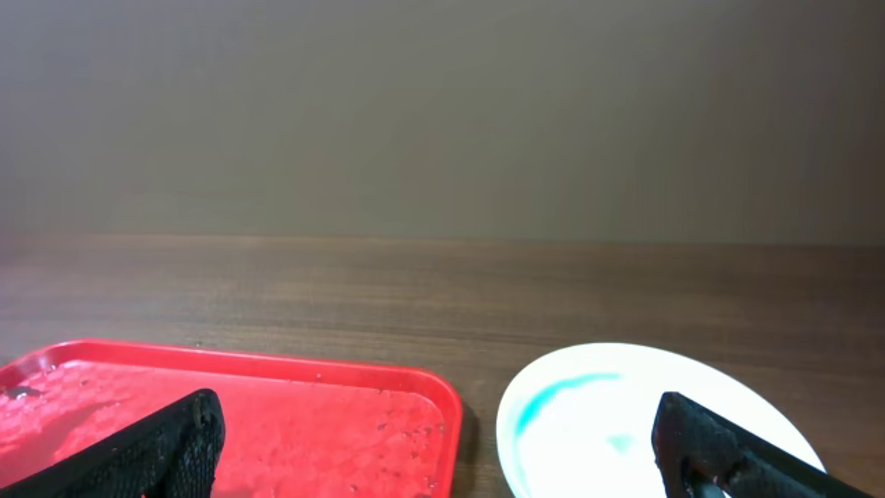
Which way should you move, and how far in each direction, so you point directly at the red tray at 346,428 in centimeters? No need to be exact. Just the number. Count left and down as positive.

7, 19

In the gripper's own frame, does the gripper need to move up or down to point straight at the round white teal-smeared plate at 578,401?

down

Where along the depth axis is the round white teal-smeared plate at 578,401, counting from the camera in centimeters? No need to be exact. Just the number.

34

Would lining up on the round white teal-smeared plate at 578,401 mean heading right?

Yes

